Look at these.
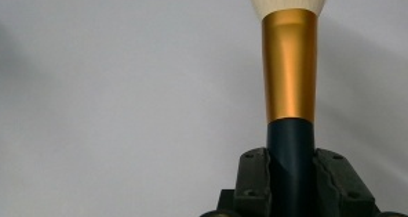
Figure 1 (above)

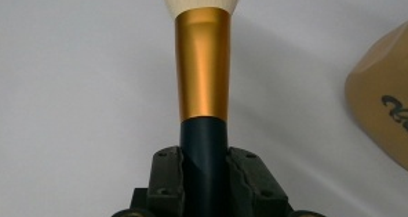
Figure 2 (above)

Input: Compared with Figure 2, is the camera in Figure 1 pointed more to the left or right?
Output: left
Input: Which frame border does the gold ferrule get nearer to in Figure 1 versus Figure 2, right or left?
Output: right
